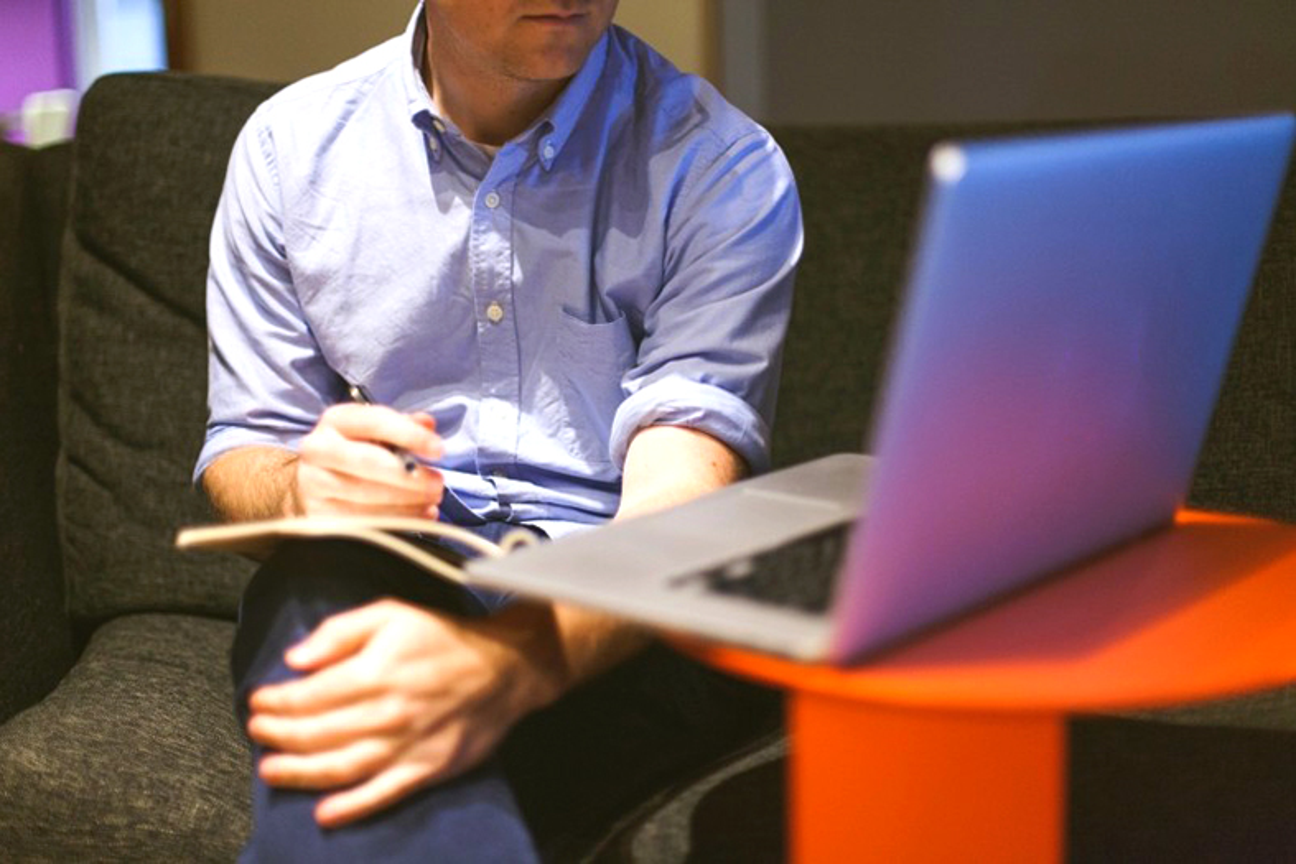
Prompt: Tell me the distance from the viewpoint to point x=903, y=81. Give it in meters. Tell me briefly.
Response: I'd say 3.26m.

Prompt: Tell me the distance from the viewpoint to the shirt sleeve seen at x=257, y=318. Give it in meters. Tell me briefly.
Response: I'd say 2.25m.

Prompt: Tell me the distance from the viewpoint to the dark trousers seen at x=529, y=762. Give it in meters. Tell me briefly.
Response: I'd say 1.98m.

Prompt: Tell me the distance from the viewpoint to point x=435, y=193. Give it in meters. Tell me briefly.
Response: I'd say 2.20m.

Prompt: Tell me the distance from the viewpoint to the sofa cushion seen at x=142, y=341. Give it in meters. Tell me briefly.
Response: I'd say 2.52m.

Prompt: Tell me the distance from the viewpoint to the rolled shirt cuff seen at x=694, y=417. Give it in meters. Tell me briefly.
Response: I'd say 2.03m.

Prompt: Give me the depth of the laptop keyboard seen at x=786, y=573. Give it in meters. Tell me briefly.
Response: It's about 1.60m away.

